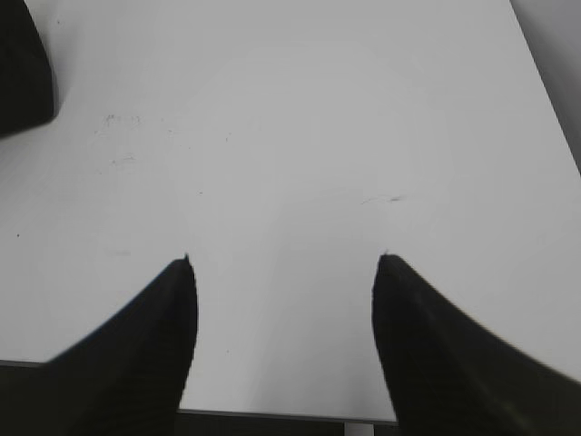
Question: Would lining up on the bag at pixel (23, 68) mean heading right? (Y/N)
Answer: N

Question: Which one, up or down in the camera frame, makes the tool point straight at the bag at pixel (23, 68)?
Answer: Up

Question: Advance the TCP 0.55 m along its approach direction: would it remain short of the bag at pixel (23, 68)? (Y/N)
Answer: N

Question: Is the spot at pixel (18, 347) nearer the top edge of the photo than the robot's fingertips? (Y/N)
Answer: N

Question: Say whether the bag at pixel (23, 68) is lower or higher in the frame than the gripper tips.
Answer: Higher

